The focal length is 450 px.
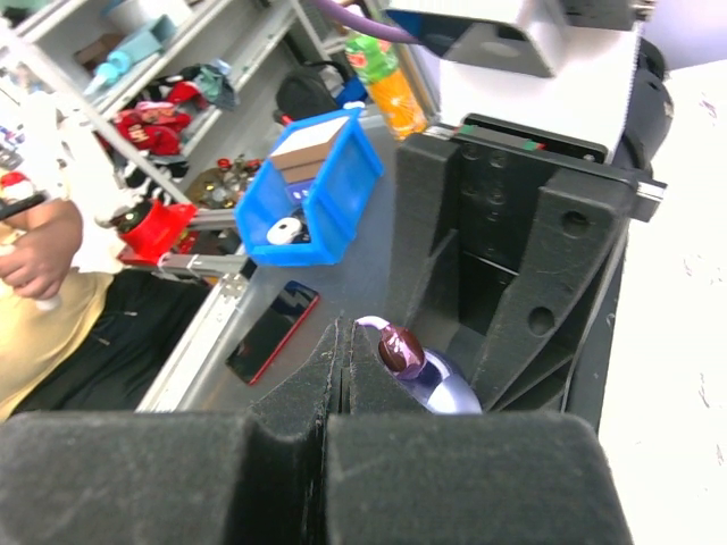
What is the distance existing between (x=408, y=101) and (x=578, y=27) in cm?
62.6

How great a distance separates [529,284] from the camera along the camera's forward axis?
13.9 cm

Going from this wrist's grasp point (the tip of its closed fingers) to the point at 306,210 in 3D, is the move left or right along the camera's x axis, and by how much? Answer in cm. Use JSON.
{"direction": "left", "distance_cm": 7.3}

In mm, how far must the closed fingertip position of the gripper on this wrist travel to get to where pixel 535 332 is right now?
61

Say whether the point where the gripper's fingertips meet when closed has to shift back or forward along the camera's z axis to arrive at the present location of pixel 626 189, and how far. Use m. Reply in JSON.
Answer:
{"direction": "back", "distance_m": 0.028}

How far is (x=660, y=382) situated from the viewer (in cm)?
37.0

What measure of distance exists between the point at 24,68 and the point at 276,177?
1702 mm

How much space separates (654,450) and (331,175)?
481mm

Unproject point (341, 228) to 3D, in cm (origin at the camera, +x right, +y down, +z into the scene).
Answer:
(-3.7, -6.7, 65.1)

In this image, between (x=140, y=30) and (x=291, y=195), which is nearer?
(x=291, y=195)

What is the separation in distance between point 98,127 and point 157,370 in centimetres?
120.8

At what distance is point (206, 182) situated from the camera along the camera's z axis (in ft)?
7.00

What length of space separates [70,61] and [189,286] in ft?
4.84

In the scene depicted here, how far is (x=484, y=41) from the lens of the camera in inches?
4.81

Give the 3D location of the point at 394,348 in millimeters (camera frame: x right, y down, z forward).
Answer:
(9, 23, 141)

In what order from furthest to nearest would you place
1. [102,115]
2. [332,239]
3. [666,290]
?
[102,115] → [332,239] → [666,290]

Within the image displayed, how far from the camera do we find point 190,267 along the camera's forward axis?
817 mm

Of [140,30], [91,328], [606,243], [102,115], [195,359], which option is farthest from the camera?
[140,30]

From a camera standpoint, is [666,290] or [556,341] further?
[666,290]

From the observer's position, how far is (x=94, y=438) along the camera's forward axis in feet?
0.11

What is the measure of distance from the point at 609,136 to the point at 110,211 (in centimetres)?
90.6

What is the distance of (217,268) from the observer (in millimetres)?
768

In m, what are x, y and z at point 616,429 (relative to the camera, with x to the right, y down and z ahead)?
(0.206, 0.128, 0.364)

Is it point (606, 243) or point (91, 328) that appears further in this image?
point (91, 328)

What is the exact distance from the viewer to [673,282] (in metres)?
0.41

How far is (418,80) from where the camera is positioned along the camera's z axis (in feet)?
2.37

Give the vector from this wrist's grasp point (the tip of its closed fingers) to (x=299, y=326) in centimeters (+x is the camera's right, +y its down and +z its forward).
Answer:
(-8.7, 5.2, 46.8)
